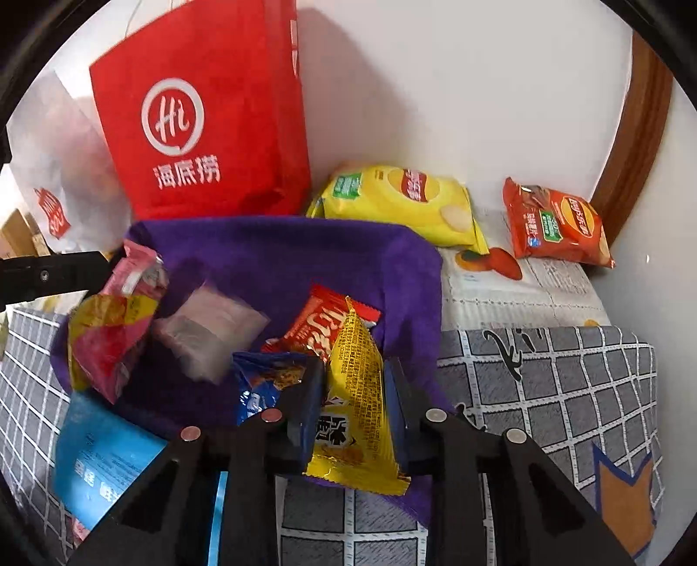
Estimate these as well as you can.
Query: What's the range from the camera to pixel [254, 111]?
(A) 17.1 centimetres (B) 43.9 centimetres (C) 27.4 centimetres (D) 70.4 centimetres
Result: A
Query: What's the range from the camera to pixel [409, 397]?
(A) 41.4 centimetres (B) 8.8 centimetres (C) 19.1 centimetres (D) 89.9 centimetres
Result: B
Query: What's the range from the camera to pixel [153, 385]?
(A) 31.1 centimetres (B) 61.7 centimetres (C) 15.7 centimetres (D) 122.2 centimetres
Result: C
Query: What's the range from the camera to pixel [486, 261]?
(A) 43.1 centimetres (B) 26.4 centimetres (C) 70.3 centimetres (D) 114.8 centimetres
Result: B
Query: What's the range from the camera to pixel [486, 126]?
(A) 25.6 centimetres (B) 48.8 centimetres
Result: A
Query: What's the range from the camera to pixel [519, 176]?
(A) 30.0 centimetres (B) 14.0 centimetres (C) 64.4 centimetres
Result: A
